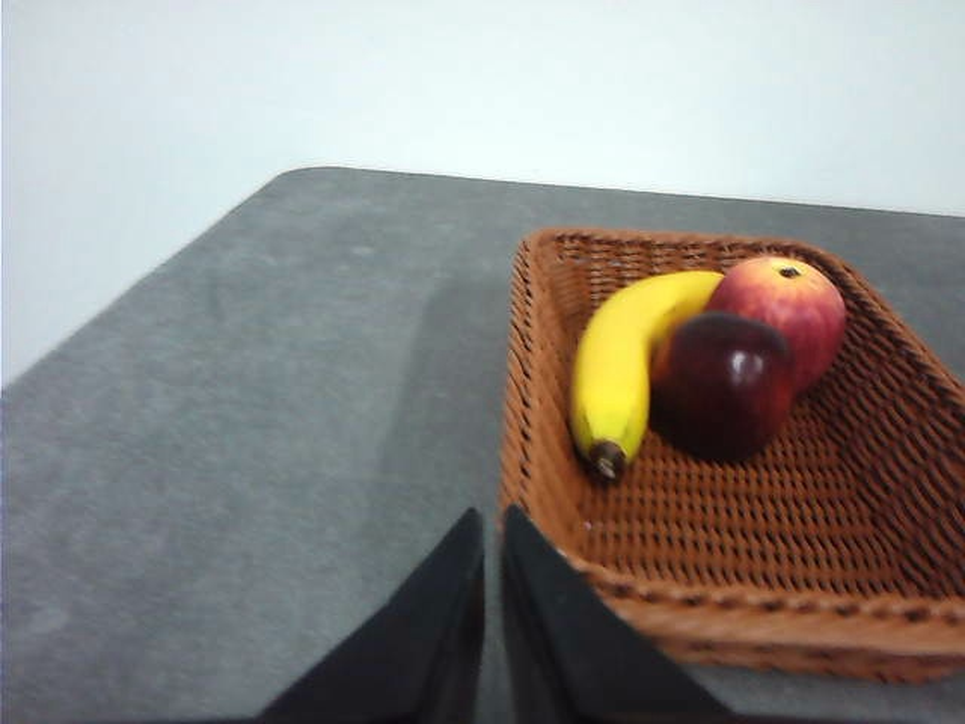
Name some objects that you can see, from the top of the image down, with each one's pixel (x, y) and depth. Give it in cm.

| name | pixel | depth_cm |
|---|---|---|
| dark red apple | [792, 296] | 33.6 |
| dark red apple | [722, 383] | 30.0 |
| yellow banana | [609, 401] | 30.0 |
| brown woven basket | [839, 548] | 28.1 |

